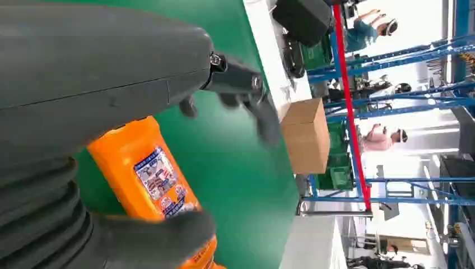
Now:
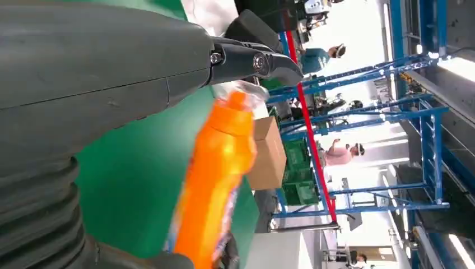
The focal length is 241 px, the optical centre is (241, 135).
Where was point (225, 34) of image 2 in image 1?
[275, 8]
